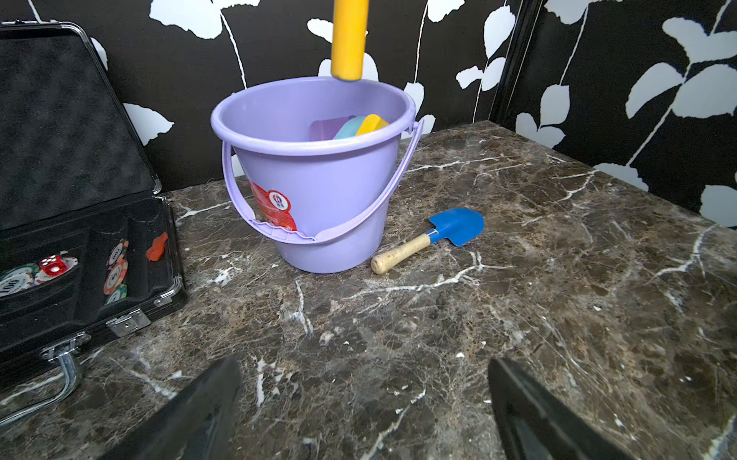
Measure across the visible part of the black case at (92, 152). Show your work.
True size ~ 34.0 cm
Opposite edges: (92, 45), (92, 348)
Apparent size = 348 - 45 = 303 px
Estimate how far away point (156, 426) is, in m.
0.066
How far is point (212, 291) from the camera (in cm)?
31.5
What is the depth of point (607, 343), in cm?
26.6
